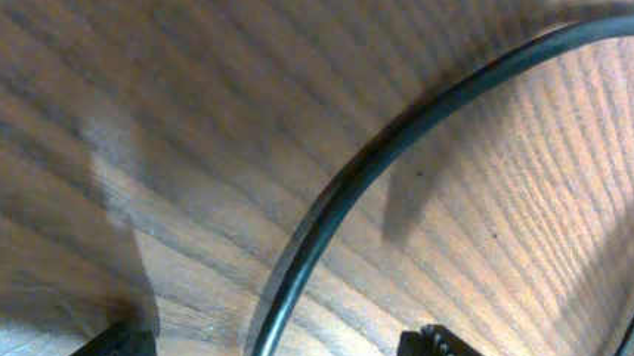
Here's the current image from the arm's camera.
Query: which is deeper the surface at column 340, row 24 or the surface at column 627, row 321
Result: The surface at column 627, row 321
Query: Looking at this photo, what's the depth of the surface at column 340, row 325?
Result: 12.4 centimetres
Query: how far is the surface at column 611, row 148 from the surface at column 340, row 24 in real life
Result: 9.9 centimetres
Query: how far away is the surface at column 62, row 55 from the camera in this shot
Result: 6.1 centimetres
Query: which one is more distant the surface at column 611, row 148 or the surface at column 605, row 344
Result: The surface at column 605, row 344
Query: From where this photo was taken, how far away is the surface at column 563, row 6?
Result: 10.1 centimetres
